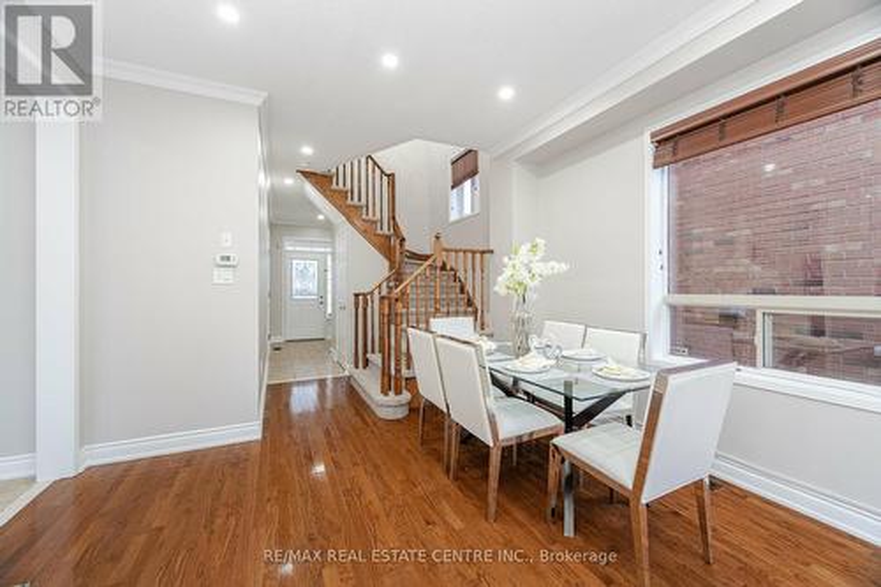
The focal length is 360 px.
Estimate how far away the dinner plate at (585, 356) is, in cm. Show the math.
Edges: (560, 356), (604, 356)
Real span ≈ 27.7 cm
Span in the image = 604 - 560 = 44 px
Depth = focal length * real span / span in the image = 360 * 27.7 / 44 = 226.6 cm
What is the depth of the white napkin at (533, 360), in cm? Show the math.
Edges: (512, 361), (555, 361)
Real span ≈ 24.7 cm
Span in the image = 555 - 512 = 43 px
Depth = focal length * real span / span in the image = 360 * 24.7 / 43 = 206.8 cm
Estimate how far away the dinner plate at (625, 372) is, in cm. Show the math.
Edges: (594, 369), (650, 377)
Real span ≈ 29.2 cm
Span in the image = sqrt((650 - 594)^2 + (377 - 369)^2) = 57 px
Depth = focal length * real span / span in the image = 360 * 29.2 / 57 = 184.4 cm
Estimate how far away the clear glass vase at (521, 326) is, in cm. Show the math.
Edges: (521, 296), (521, 355)
Real span ≈ 38.6 cm
Span in the image = 355 - 296 = 59 px
Depth = focal length * real span / span in the image = 360 * 38.6 / 59 = 235.5 cm
